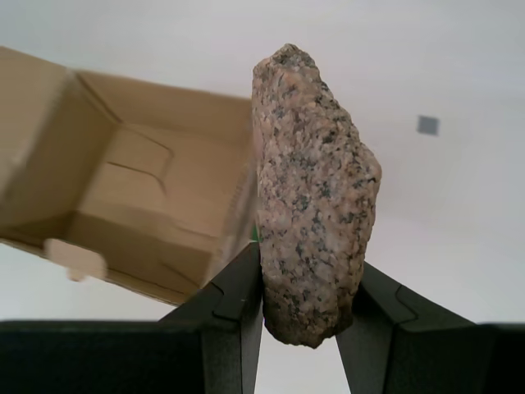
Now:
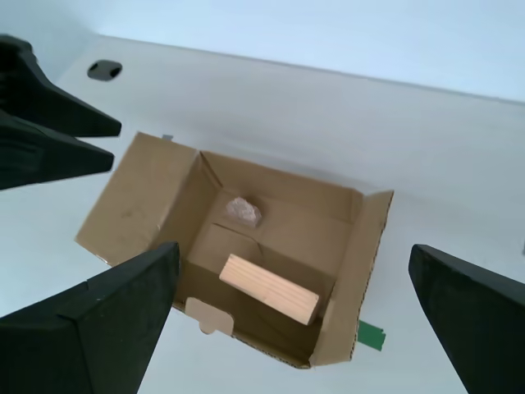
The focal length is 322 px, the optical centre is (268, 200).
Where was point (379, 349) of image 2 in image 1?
hidden
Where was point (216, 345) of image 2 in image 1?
[114, 300]
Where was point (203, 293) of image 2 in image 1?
[97, 243]
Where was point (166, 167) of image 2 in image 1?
[24, 88]
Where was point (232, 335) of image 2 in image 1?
[106, 279]
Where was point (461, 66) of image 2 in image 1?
out of view
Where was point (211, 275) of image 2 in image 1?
[105, 223]
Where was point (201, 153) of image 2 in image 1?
[77, 74]
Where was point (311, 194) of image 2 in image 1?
[213, 118]
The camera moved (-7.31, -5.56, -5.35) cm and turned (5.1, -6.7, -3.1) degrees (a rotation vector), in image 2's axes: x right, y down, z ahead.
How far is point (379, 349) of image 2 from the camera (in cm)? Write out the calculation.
In image 1: hidden, so can't triangulate
Depth by eye: about 40.0 cm
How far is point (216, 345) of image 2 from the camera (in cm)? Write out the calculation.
In image 1: (114, 300)
Lens distortion: small
Without the rotation = (114, 300) rotated by (-5.1, 6.7, 3.1) degrees = (148, 319)
Disparity in x = 148 - 216 = -68 px
Pixels from centre = 148 - 268 = -120 px
Depth = (focal length * move right - pixels from centre * move ahead) / disparity = (322 * (-7.31) - (-120) * (-5.35)) / (-68) = (-2353.82 - 642) / (-68) = -2995.82 / (-68) = 44.1 cm
